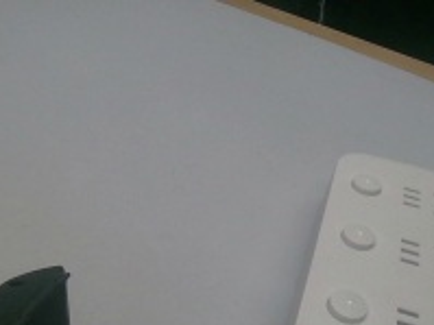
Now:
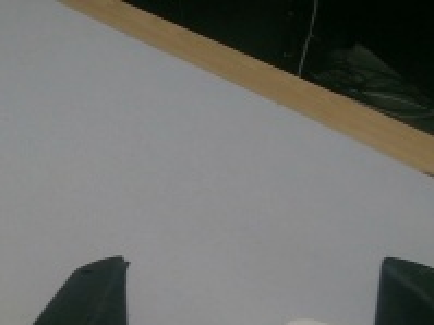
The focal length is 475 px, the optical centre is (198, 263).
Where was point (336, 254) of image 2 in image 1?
[375, 134]
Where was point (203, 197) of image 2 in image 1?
[246, 89]
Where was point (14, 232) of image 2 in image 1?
[69, 103]
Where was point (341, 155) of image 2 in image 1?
[371, 69]
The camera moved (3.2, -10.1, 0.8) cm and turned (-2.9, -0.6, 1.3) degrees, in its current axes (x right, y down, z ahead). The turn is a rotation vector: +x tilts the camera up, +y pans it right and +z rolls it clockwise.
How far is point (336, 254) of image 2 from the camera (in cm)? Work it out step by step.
In image 1: (375, 134)
Lens distortion: small
Without the rotation = (375, 134) rotated by (2.9, 0.6, -1.3) degrees = (380, 103)
Parallax in y = 103 - 254 = -151 px
Pixels from centre = 103 - 263 = -160 px
Depth = (focal length * move down - pixels from centre * move ahead) / parallax = (475 * (-10.1) - (-160) * 0.8) / (-151) = (-4797.5 - (-128)) / (-151) = -4669.5 / (-151) = 30.9 cm
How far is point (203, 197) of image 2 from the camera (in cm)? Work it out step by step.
In image 1: (246, 89)
Lens distortion: small
Without the rotation = (246, 89) rotated by (2.9, 0.6, -1.3) degrees = (248, 60)
Parallax in y = 60 - 197 = -137 px
Pixels from centre = 60 - 263 = -203 px
Depth = (focal length * move down - pixels from centre * move ahead) / parallax = (475 * (-10.1) - (-203) * 0.8) / (-137) = (-4797.5 - (-162.4)) / (-137) = -4635.1 / (-137) = 33.8 cm
